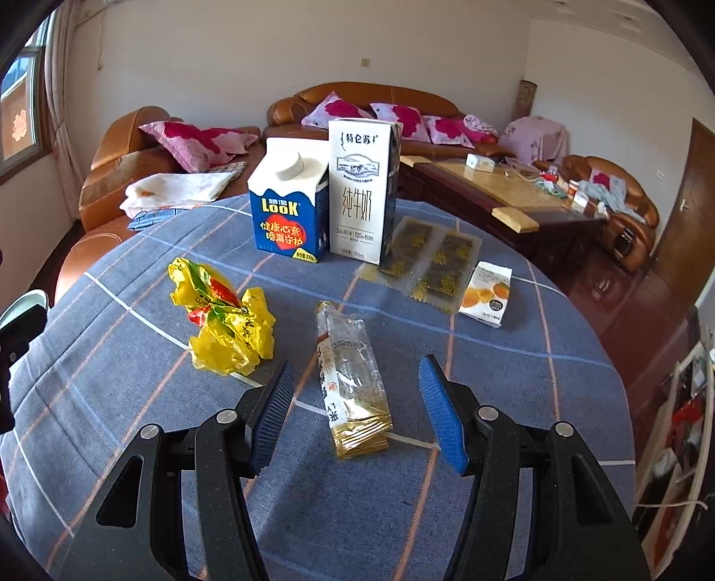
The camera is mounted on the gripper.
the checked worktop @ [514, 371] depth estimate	175 mm.
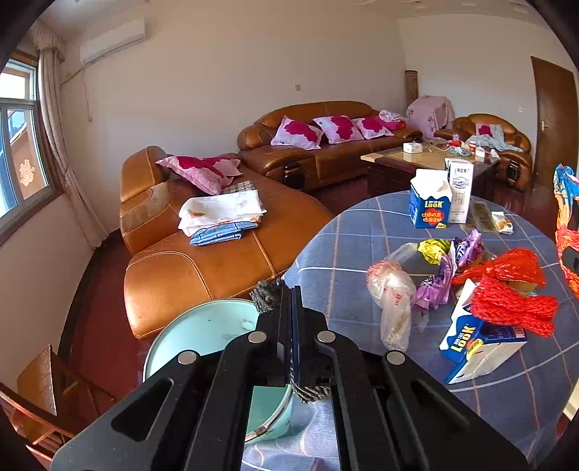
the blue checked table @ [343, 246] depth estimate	371 mm.
